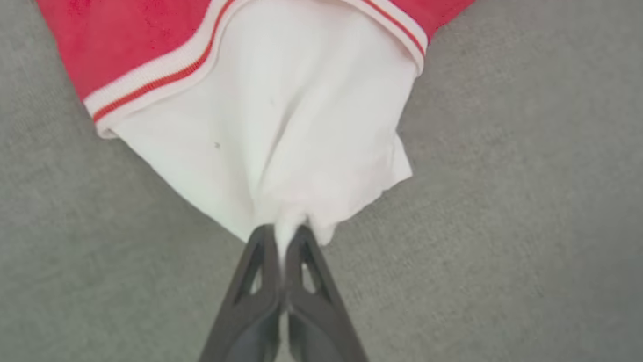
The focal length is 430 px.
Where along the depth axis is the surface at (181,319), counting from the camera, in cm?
about 16.7 cm

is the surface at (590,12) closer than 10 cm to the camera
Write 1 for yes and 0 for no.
0

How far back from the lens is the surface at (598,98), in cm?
about 23.5 cm

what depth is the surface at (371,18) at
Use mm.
about 155 mm

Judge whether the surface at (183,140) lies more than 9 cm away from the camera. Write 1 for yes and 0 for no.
1

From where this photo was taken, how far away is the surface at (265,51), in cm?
about 13.9 cm

